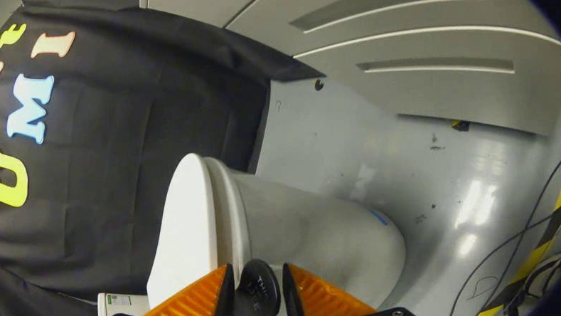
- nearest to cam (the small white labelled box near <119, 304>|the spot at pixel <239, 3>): The spot at pixel <239, 3>.
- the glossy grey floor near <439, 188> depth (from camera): 398 mm.
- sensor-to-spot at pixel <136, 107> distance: 903 mm.
